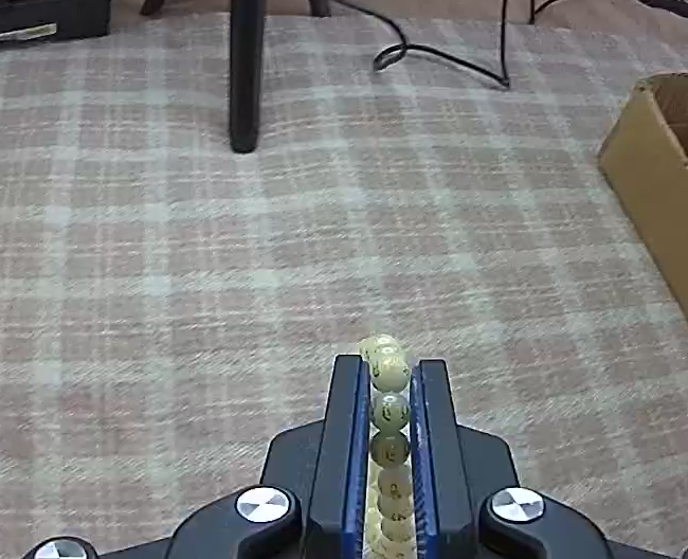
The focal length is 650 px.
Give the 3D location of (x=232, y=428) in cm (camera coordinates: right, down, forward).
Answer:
(-4.3, 5.8, 24.7)

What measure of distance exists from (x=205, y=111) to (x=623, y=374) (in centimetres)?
25.2

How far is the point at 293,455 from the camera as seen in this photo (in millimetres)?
99

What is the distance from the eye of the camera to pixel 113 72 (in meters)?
0.345

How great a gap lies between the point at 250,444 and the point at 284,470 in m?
0.156

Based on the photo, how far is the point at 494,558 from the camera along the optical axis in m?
0.077

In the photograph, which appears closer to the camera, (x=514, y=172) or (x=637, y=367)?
(x=637, y=367)

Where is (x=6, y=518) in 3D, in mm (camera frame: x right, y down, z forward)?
(-126, 91, 209)

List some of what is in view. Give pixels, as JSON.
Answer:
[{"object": "pale yellow-green bead bracelet", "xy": [388, 413]}]

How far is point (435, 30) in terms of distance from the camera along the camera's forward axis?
0.412m

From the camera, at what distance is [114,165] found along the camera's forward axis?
1.015ft

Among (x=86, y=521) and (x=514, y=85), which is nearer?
(x=86, y=521)

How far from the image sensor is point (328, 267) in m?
0.295

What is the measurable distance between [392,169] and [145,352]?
15.7cm

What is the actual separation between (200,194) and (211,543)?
247mm

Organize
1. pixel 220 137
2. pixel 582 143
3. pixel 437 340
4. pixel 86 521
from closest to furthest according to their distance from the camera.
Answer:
pixel 86 521, pixel 437 340, pixel 220 137, pixel 582 143

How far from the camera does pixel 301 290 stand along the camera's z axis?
286 millimetres

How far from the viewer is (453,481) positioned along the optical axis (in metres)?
0.088
